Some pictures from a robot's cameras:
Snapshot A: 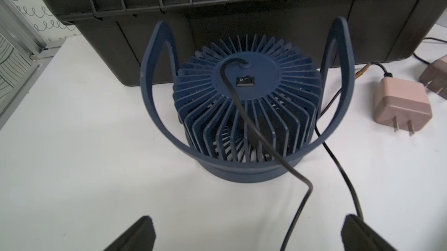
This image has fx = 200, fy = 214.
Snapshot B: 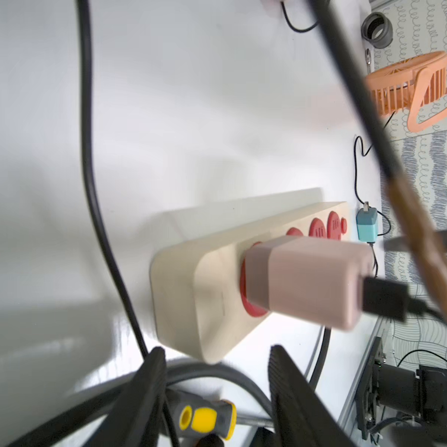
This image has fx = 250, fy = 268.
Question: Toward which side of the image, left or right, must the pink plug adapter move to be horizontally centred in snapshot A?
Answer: left

